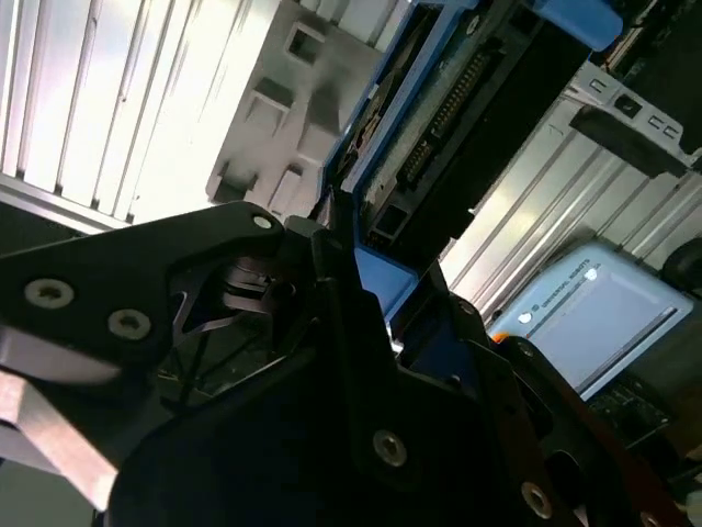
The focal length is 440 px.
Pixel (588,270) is 0.038 meters above the table.
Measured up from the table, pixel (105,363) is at 0.416 meters.
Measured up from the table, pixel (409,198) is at 0.347 meters.
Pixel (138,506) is 0.434 meters above the table.
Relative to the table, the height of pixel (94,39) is 0.000 meters.
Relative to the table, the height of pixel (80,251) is 0.394 meters.
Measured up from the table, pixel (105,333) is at 0.411 meters.
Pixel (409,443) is 0.421 meters above the table.
